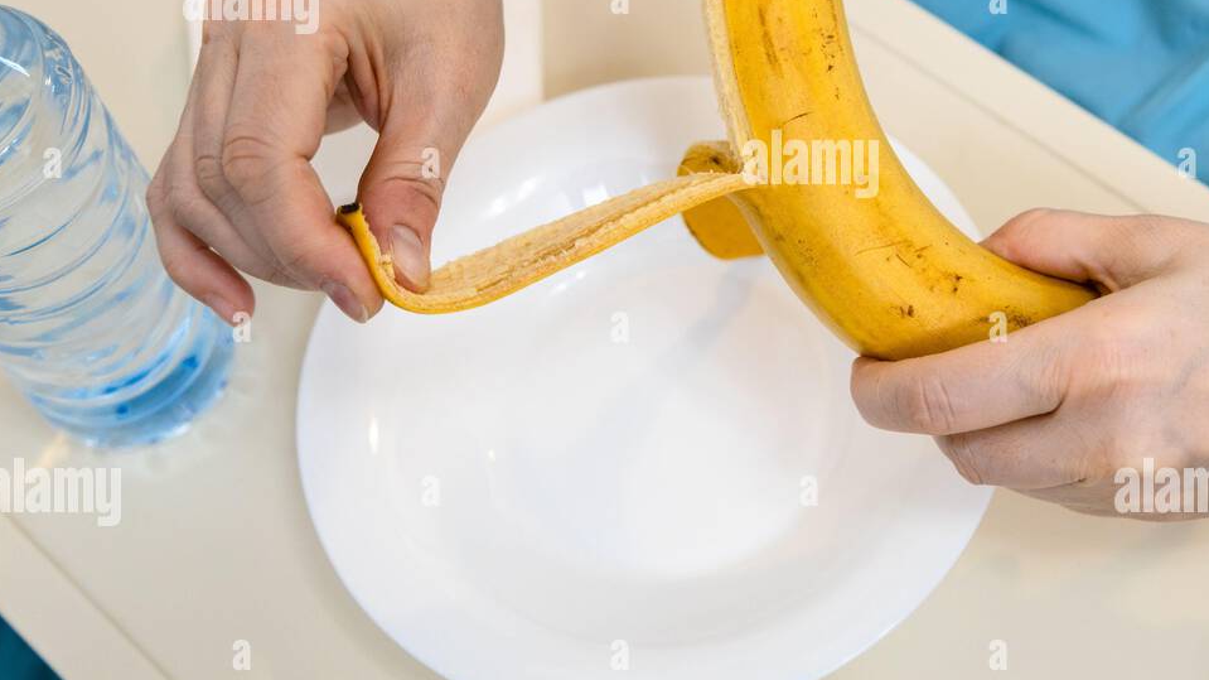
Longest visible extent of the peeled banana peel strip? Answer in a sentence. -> My estimate is 4.4 inches.
